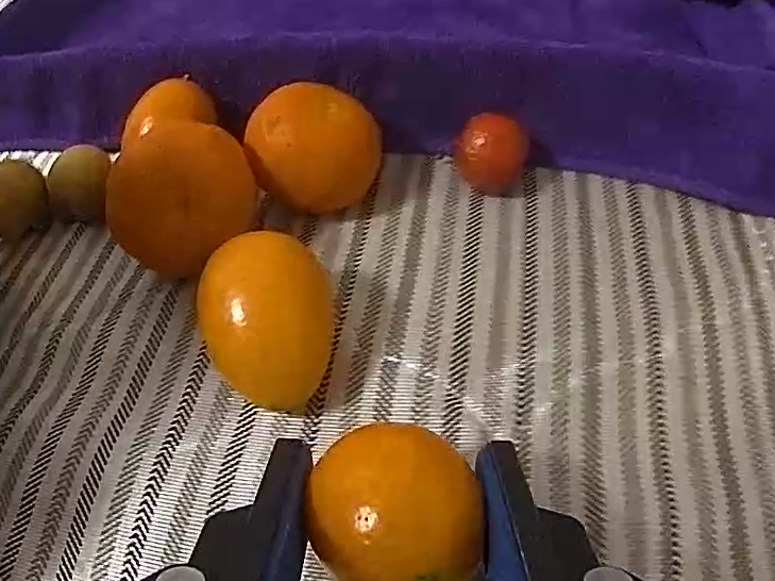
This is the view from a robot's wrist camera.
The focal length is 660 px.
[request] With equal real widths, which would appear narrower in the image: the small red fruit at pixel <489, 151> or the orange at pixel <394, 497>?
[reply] the small red fruit
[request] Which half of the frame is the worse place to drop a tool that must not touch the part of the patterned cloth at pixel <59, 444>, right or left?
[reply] left
